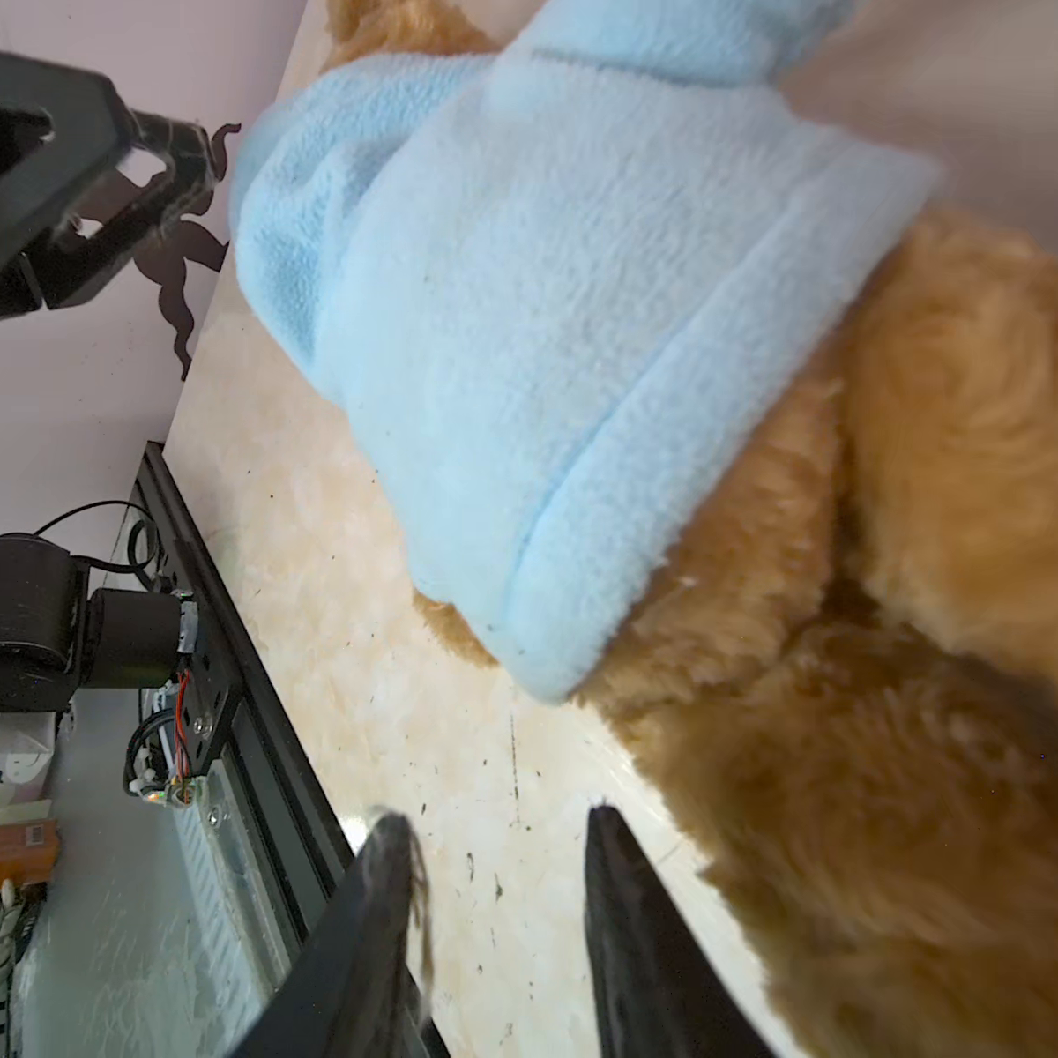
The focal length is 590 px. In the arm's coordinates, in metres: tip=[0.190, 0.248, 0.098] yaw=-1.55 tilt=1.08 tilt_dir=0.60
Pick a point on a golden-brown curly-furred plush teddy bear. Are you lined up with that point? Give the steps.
Golden-brown curly-furred plush teddy bear: at (1044, 479)
Where the gripper would land if lowered vertically: (731, 800)
Offset right in the image ≈ 0.077 m
Offset up in the image ≈ 0.039 m
Image right, in the arm's axes = (cos(yaw), sin(yaw)) = (cos(-1.55), sin(-1.55)) = (0.021, -1.000)
Image up, in the arm's axes = (-sin(yaw), cos(yaw)) = (1.000, 0.021)
Move = offset right * image right + offset up * image up = 0.077 * (0.021, -1.000) + 0.039 * (1.000, 0.021) = (0.041, -0.076) m
New position = tip + move = (0.190, 0.248) + (0.041, -0.076) = (0.231, 0.172) m
Length of the move = sqrt(0.041^2 + (-0.076)^2) = 0.086 m
Lined up (within 0.02 m)? 0.086 >= 0.02, so no
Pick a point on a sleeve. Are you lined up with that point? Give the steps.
Sleeve: at (697, 41)
Where the gripper would land if lowered vertically: (731, 800)
Offset right in the image ≈ 0.053 m (as if seen from straight overhead; perspective puts the point's pixel left of the landing spot)
Offset up in the image ≈ 0.116 m
Image right, in the arm's axes = (cos(yaw), sin(yaw)) = (cos(-1.55), sin(-1.55)) = (0.021, -1.000)
Image up, in the arm's axes = (-sin(yaw), cos(yaw)) = (1.000, 0.021)
Move = offset right * image right + offset up * image up = 0.053 * (0.021, -1.000) + 0.116 * (1.000, 0.021) = (0.117, -0.051) m
New position = tip + move = (0.190, 0.248) + (0.117, -0.051) = (0.307, 0.197) m
Length of the move = sqrt(0.117^2 + (-0.051)^2) = 0.128 m
Lined up (within 0.02 m)? 0.128 >= 0.02, so no
